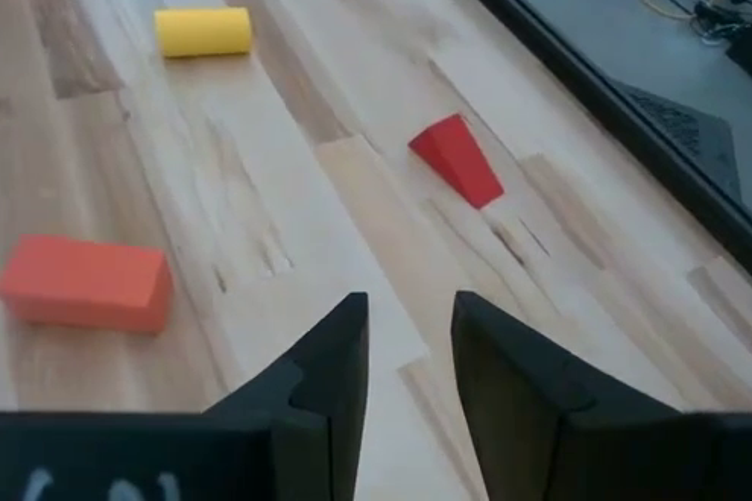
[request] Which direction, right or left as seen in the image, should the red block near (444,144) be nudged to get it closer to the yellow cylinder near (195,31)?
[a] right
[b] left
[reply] b
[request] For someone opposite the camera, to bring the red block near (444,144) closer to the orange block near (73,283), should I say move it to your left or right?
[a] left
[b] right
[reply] b
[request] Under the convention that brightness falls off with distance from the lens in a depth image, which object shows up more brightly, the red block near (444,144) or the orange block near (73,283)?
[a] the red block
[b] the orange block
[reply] b
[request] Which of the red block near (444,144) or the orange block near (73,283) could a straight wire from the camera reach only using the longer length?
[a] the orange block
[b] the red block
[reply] b
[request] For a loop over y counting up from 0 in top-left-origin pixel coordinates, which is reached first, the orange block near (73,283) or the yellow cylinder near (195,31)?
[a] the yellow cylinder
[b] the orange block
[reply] a
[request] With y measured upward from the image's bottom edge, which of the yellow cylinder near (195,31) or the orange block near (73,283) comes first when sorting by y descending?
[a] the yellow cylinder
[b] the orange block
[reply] a
